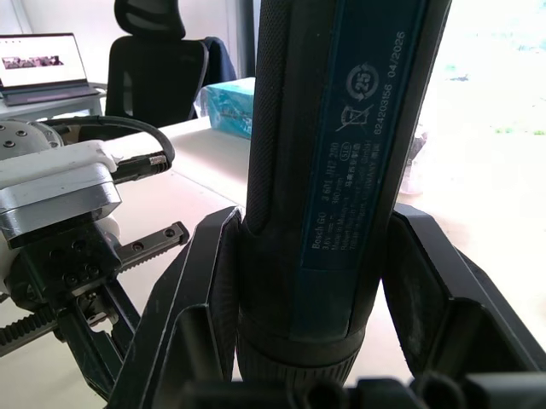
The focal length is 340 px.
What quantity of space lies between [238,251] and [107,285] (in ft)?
0.352

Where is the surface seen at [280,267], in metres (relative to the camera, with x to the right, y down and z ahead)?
(0.002, 0.015, 0.075)

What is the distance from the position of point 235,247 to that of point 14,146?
0.126 meters

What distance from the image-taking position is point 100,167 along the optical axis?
0.436 feet

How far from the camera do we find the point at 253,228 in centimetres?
7.6

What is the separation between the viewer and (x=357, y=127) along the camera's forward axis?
62 mm

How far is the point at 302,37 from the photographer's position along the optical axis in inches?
2.33

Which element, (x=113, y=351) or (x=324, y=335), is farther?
(x=113, y=351)

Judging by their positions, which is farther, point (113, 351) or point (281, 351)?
point (113, 351)

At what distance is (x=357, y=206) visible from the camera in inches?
2.67

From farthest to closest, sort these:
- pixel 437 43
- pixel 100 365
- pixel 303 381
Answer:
pixel 100 365 > pixel 303 381 > pixel 437 43

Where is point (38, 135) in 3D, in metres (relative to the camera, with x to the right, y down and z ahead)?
(-0.112, -0.032, 0.158)

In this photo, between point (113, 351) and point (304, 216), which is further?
point (113, 351)

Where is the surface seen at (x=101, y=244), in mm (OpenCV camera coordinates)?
(-81, 20, 156)

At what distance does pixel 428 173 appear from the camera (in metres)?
0.453

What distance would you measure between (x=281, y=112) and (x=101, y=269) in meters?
0.130

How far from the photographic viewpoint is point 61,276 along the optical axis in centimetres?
14.5

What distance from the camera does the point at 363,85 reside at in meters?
0.060

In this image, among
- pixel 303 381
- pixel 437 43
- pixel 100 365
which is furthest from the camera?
pixel 100 365

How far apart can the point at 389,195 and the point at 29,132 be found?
16.6cm

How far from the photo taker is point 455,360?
0.061 m
